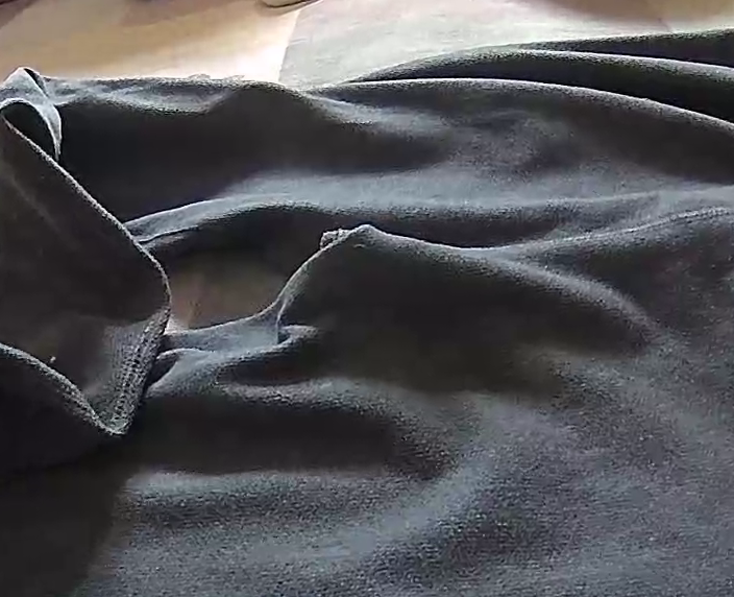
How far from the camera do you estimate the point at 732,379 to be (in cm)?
21.5

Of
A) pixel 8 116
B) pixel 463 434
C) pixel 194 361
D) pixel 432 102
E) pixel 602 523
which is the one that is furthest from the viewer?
pixel 432 102

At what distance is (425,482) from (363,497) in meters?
0.017

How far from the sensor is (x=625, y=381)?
0.221m

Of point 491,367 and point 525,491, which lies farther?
point 491,367

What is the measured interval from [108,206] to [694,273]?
249mm

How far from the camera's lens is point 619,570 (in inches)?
6.89

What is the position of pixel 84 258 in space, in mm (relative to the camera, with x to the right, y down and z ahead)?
(-99, -16, 265)

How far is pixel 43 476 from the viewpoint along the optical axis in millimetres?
217

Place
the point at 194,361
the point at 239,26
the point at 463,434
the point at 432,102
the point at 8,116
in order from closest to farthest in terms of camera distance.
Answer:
1. the point at 463,434
2. the point at 194,361
3. the point at 8,116
4. the point at 432,102
5. the point at 239,26

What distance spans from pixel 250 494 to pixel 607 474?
98 millimetres

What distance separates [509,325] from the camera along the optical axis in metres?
0.236

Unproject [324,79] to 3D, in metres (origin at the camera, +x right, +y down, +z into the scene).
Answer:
(-0.019, -0.125, 0.433)

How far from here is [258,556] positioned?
19.3cm

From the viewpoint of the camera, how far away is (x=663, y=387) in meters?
0.217

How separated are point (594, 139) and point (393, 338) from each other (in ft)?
0.452

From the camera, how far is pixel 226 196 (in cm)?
32.8

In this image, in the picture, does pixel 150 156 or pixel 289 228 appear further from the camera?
pixel 150 156

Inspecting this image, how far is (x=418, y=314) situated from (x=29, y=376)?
11.6 centimetres

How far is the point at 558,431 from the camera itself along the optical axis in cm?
21.0

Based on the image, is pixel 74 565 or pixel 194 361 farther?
pixel 194 361

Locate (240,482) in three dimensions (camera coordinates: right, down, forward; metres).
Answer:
(-0.035, 0.051, 0.212)

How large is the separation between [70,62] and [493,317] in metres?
0.467
